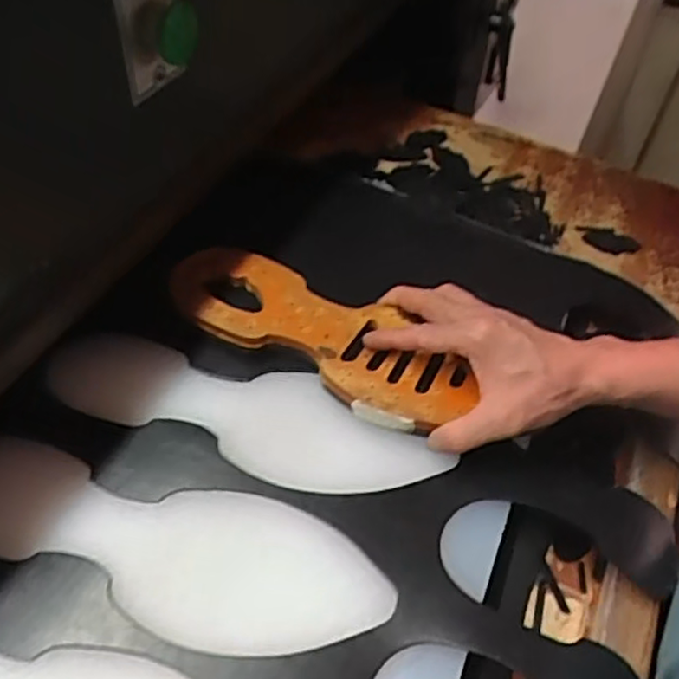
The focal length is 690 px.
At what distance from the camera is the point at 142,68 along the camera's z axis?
0.467m

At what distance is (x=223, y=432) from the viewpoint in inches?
18.93

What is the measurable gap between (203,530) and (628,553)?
11.39 inches

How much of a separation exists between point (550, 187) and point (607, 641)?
474mm

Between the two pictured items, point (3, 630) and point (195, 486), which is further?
point (195, 486)

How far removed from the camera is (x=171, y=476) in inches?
17.80

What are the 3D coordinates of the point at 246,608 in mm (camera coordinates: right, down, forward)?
(-54, 156, 403)

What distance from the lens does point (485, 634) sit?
1.301 ft

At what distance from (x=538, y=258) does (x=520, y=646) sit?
0.368 metres

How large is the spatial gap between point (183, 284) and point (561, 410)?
0.288 metres

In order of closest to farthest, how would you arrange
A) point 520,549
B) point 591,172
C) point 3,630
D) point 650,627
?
point 3,630 < point 650,627 < point 520,549 < point 591,172

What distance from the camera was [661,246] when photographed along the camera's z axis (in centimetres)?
70.3

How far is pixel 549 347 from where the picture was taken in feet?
1.502

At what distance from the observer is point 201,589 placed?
16.06 inches

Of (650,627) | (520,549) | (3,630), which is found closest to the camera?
(3,630)

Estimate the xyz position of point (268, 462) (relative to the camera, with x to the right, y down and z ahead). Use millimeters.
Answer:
(-48, 83, 467)

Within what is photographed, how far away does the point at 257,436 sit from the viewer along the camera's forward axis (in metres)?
0.481

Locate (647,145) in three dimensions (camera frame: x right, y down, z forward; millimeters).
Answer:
(732, -462, 1647)

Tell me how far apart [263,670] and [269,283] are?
0.894 ft

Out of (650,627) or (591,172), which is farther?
(591,172)

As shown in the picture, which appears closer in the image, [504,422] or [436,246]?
[504,422]

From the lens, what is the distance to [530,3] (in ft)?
3.688

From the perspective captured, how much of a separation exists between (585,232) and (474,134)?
0.590 feet
